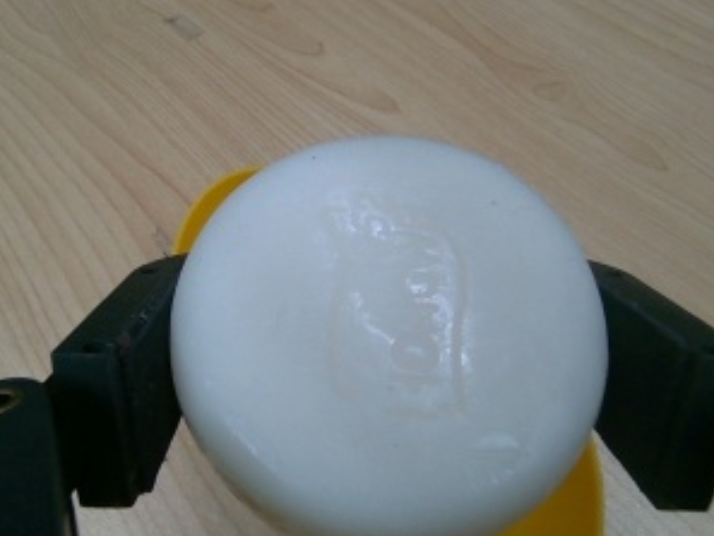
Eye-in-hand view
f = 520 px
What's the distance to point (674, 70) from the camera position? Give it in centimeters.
Roughly 24.2 centimeters
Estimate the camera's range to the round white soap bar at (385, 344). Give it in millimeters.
Roughly 71 millimeters
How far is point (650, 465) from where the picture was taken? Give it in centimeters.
Roughly 7.7 centimeters
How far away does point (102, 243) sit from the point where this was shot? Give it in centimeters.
Roughly 19.9 centimeters
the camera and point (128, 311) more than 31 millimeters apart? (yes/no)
Yes
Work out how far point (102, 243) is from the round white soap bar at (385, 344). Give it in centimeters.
Roughly 16.5 centimeters
